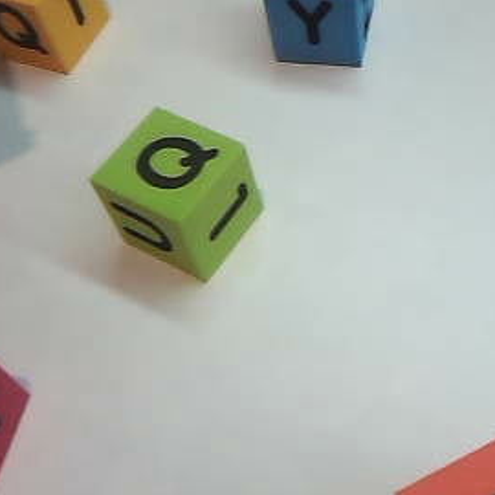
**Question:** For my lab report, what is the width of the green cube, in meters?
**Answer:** 0.070m

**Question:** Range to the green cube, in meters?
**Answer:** 0.364m

